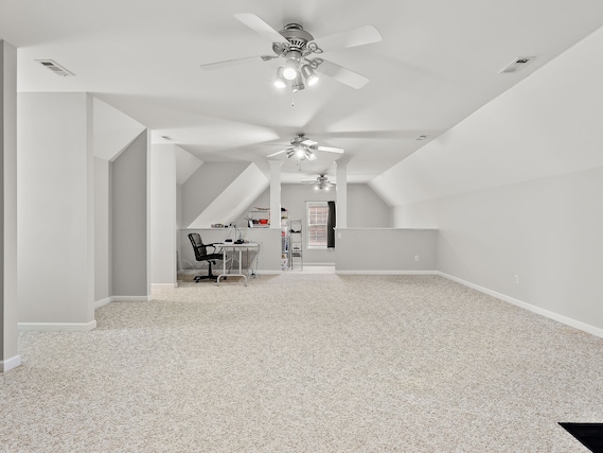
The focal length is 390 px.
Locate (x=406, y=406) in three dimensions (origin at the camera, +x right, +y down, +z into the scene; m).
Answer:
(0.63, 1.08, 2.31)

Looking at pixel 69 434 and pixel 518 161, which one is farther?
pixel 518 161

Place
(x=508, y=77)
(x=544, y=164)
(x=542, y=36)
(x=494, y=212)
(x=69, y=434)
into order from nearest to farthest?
(x=69, y=434) < (x=542, y=36) < (x=508, y=77) < (x=544, y=164) < (x=494, y=212)

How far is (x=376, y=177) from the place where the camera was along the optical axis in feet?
37.0

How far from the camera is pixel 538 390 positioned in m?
2.53

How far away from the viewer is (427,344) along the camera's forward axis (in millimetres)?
3518

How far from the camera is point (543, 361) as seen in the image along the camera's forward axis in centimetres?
308

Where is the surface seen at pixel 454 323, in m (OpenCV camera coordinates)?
(1.69, 1.07, 4.29)

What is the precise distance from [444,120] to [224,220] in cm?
708

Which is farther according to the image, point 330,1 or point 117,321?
point 117,321

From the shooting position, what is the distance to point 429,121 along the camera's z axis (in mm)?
5408

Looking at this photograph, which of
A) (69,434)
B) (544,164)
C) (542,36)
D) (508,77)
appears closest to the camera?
(69,434)

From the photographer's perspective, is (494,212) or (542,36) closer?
(542,36)

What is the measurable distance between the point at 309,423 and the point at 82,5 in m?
2.97

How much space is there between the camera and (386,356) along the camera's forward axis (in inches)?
125

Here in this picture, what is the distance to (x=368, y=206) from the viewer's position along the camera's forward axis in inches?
511

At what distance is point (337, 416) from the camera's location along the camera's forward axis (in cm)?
219

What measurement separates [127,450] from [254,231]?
6.69 meters

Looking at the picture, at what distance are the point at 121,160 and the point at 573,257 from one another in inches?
228

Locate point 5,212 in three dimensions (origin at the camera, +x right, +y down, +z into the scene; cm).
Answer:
(-230, -11, 298)

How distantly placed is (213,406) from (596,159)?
13.5 feet

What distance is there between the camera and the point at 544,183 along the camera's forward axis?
4681mm

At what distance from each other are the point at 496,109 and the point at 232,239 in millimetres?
5641
